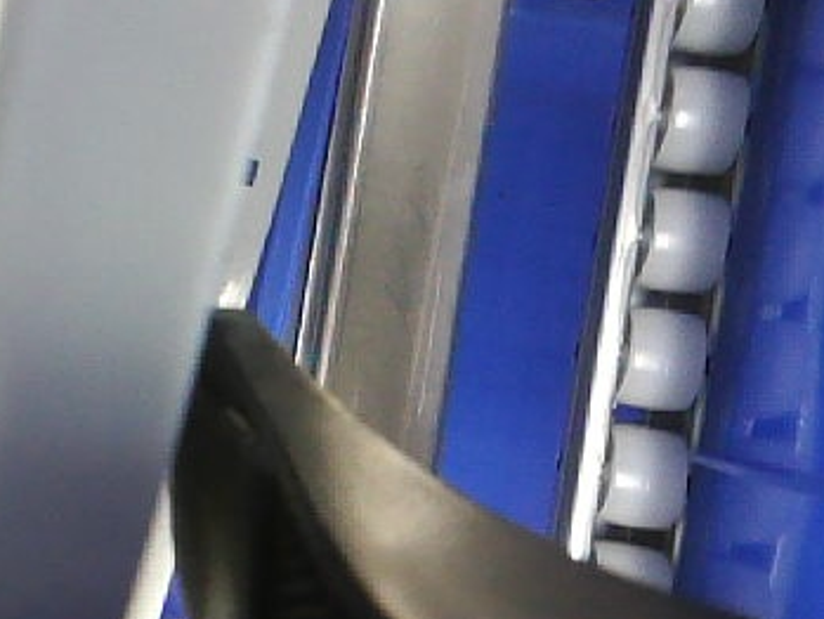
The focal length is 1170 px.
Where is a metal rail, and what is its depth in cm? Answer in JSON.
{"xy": [407, 171], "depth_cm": 29.1}
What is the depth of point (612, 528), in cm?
33.9
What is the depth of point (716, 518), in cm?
31.7
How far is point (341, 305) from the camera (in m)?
0.295
